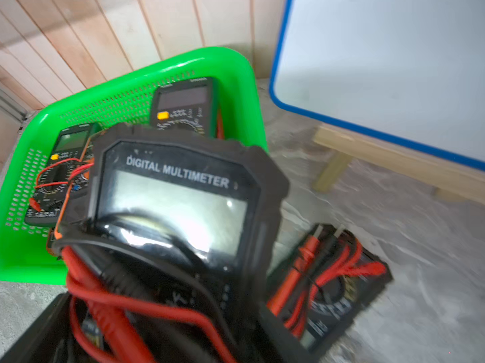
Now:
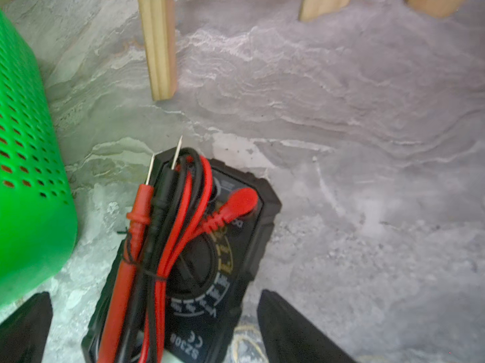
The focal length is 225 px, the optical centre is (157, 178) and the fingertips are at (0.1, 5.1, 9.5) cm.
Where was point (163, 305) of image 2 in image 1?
[312, 299]
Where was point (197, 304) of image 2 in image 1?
[327, 308]
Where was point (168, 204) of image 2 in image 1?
[331, 254]
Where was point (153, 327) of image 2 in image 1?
[307, 306]
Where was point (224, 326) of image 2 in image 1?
[342, 325]
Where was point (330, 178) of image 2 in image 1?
[427, 281]
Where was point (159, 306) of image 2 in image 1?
[311, 298]
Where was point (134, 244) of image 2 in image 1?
[305, 263]
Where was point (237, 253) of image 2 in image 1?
[359, 293]
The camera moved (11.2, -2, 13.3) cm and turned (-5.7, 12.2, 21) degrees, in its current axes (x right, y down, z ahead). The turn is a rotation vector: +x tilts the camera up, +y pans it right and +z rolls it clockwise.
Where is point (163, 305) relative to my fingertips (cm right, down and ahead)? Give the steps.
Same point in image 1: (312, 299)
Lens distortion: small
Corrected for the turn = (312, 299) rotated by (5.7, -12.2, -21) degrees = (270, 214)
Disparity in x = 270 - 163 = 107 px
Pixels from centre = 270 - 157 = 113 px
Depth = (focal length × move right - pixels from centre × move ahead) / disparity = (225 × 11.2 - 113 × 13.3) / 107 = (2520 - 1502.9) / 107 = 1017.1 / 107 = 9.5 cm
Right of the camera ≈ 0.3 cm
Down from the camera ≈ 5.0 cm
From the fingertips = (right, down, depth) - fingertips = (0.3, 5.0, 9.5) - (0.1, 5.1, 9.5) = (0.2, -0.1, 0.0) cm
Would the fingertips close on that exact spot? yes
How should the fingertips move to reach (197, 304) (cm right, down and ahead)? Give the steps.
Same point in image 1: (327, 308)
Lens distortion: small
Corrected for the turn = (327, 308) rotated by (5.7, -12.2, -21) degrees = (282, 216)
Disparity in y = 216 - 304 = -88 px
Pixels from centre = 216 - 178 = 38 px
Depth = (focal length × move down - pixels from centre × move ahead) / disparity = (225 × (-2) - 38 × 13.3) / (-88) = (-450 - 505.4) / (-88) = -955.4 / (-88) = 10.9 cm
Right of the camera ≈ 1.9 cm
Down from the camera ≈ 5.7 cm
From the fingertips = (right, down, depth) - fingertips = (1.9, 5.7, 10.9) - (0.1, 5.1, 9.5) = (1.8, 0.6, 1.4) cm
Would the fingertips close on that exact spot? maybe
